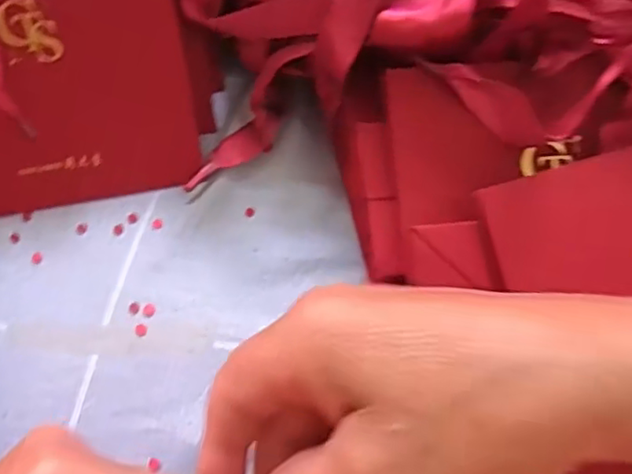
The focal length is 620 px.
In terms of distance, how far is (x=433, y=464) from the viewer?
160mm

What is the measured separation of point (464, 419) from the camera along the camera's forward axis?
0.521ft

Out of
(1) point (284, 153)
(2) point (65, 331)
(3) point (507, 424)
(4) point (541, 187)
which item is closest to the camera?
(3) point (507, 424)

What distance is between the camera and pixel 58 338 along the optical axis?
11.16 inches

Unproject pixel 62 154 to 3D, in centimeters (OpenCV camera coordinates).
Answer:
(-12.7, -4.1, 29.9)

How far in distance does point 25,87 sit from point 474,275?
221mm

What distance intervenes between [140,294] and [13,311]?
62mm

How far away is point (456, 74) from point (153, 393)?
0.192m

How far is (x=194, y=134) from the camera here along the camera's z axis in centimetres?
31.4

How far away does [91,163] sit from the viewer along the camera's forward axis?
30.5 centimetres

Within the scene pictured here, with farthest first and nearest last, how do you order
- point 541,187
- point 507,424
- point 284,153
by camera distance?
point 284,153 → point 541,187 → point 507,424

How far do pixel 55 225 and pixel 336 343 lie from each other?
0.632ft

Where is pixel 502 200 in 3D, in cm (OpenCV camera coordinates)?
(7.3, -1.5, 25.6)

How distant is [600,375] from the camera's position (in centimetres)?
15.5

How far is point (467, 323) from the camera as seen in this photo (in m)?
0.169

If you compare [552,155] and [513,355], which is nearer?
[513,355]

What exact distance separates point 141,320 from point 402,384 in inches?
6.36

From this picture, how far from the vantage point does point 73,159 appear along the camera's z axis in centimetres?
30.1

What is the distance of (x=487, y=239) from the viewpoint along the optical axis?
0.260 metres

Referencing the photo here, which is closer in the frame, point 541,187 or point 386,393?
point 386,393

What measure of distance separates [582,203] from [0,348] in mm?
262

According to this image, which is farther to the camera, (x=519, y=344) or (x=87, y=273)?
(x=87, y=273)

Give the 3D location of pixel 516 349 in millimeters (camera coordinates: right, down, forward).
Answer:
(49, 27, 162)
